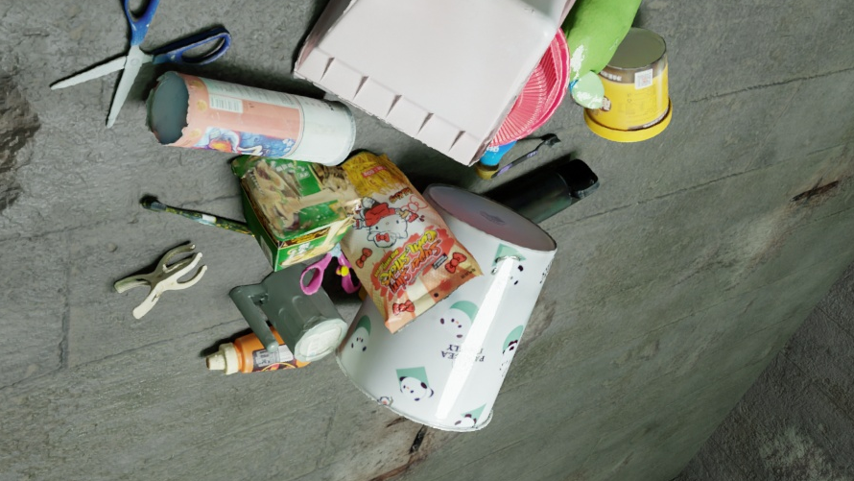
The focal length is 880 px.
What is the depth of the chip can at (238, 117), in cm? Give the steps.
Edge pixels: (147, 103), (354, 142)
Actual size across the view ≈ 21.1 cm
Size in the image = √((354 − 147)² + (142 − 103)²) = 211 px
Depth = focal length × actual size / size in the image = 880 × 21.1 / 211 = 88.0 cm
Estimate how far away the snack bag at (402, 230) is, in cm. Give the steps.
Edge pixels: (342, 163), (437, 302)
Actual size across the view ≈ 19.9 cm
Size in the image = √((437 − 342)² + (302 − 163)²) = 168 px
Depth = focal length × actual size / size in the image = 880 × 19.9 / 168 = 104.2 cm
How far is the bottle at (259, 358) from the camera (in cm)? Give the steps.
Edge pixels: (206, 357), (308, 362)
Actual size across the view ≈ 13.8 cm
Size in the image = √((308 − 206)² + (362 − 357)²) = 102 px
Depth = focal length × actual size / size in the image = 880 × 13.8 / 102 = 119.1 cm
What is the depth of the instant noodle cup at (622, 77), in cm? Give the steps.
Edge pixels: (633, 27), (633, 142)
Actual size across the view ≈ 15.5 cm
Size in the image = 142 − 27 = 115 px
Depth = focal length × actual size / size in the image = 880 × 15.5 / 115 = 118.6 cm
